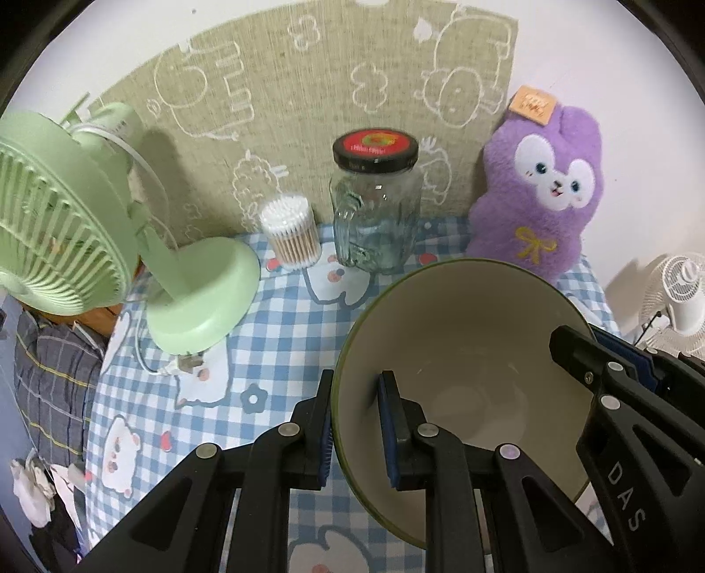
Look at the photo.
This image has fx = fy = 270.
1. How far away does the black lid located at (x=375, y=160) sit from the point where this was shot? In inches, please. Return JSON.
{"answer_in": 7.0}
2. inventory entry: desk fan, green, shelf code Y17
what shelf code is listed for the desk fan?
shelf code Y17
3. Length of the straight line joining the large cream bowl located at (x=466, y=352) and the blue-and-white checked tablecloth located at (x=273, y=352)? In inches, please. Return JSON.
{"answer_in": 7.2}
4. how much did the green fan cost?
i can't tell the fan's price from a photo.
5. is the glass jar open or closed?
the jar is closed with its lid on.
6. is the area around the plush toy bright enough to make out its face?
yes, it's well lit
